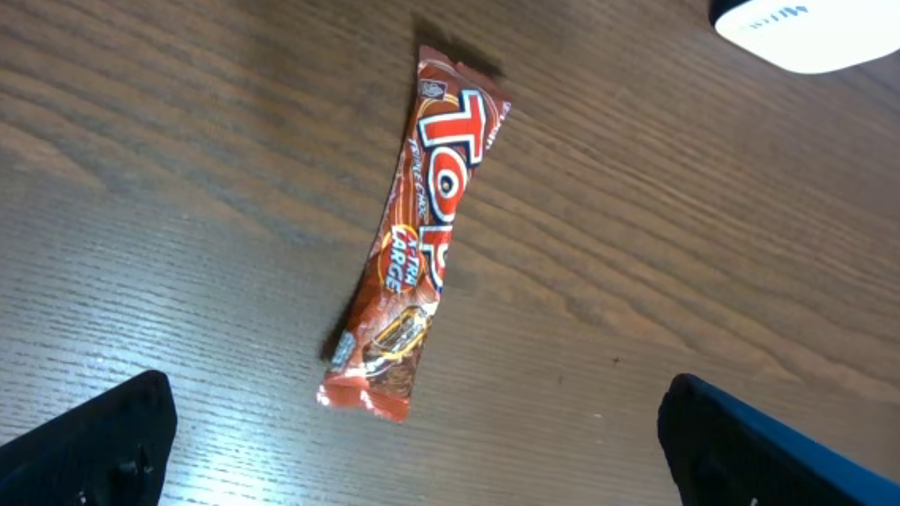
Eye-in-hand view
> How far is it, along the gripper's heading, from the fingertips to the red-and-brown candy bar at x=461, y=109?
approx. 0.151 m
> Is the gripper's aim off the red-and-brown candy bar at x=461, y=109 by no more than 0.01 m? Answer yes or no.
no
